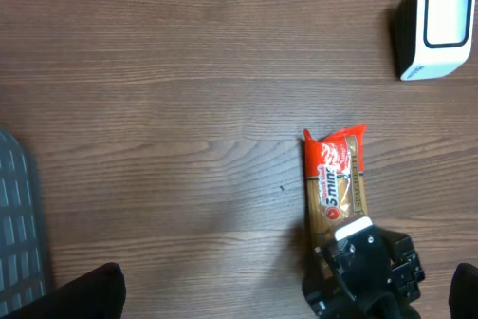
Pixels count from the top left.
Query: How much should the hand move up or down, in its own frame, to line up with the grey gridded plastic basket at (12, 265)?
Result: 13.1 centimetres down
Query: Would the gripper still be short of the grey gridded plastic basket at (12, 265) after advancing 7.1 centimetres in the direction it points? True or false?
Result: true
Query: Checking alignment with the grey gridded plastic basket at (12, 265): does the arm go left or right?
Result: left
